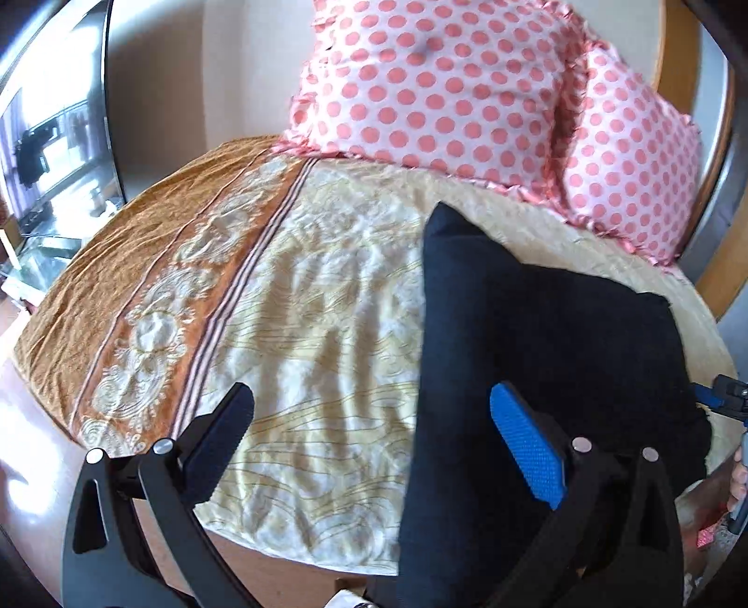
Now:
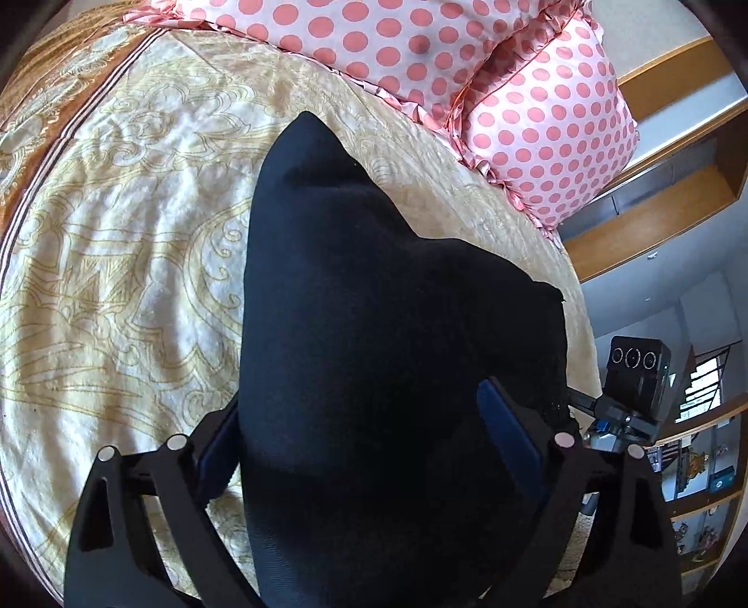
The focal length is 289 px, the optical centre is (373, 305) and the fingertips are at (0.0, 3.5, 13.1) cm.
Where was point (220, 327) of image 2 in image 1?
[406, 324]
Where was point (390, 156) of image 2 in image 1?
[507, 229]
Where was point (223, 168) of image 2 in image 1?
[396, 244]
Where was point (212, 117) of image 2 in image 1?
[378, 217]
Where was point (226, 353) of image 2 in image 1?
[410, 337]
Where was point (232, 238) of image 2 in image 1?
[411, 281]
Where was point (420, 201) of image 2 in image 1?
[536, 256]
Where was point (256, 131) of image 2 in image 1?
[411, 223]
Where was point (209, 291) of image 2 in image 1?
[399, 305]
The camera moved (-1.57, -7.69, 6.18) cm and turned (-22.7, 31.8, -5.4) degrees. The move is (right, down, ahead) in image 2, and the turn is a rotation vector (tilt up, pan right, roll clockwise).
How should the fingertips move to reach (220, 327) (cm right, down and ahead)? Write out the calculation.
Match in image 1: (406, 324)
Lens distortion: noticeable, but triangulation still works here
Without the rotation = (406, 324) rotated by (22.7, -31.8, 5.4) degrees = (235, 193)
Shift in y = 193 - 327 = -134 px
Pixels from centre = 193 - 305 = -112 px
Depth = (focal length · move down - pixels from centre · move ahead) / shift = (289 · (-7.69) - (-112) · 6.18) / (-134) = (-2222.41 - (-692.16)) / (-134) = -1530.25 / (-134) = 11.4 cm
Right of the camera ≈ -6.7 cm
Down from the camera ≈ 0.9 cm
Offset = (right, down, depth) - fingertips = (-6.7, 0.9, 11.4) - (0.0, 3.5, 13.1) = (-6.7, -2.6, -1.7) cm
Between the fingers? no
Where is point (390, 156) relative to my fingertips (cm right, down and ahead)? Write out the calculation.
Match in image 1: (507, 229)
Lens distortion: too large to triangulate
Estimated depth ≈ 24.8 cm
Right of the camera ≈ 1.6 cm
Down from the camera ≈ -14.2 cm
Offset = (right, down, depth) - fingertips = (1.6, -14.2, 24.8) - (0.0, 3.5, 13.1) = (1.6, -17.7, 11.7) cm
Between the fingers? no
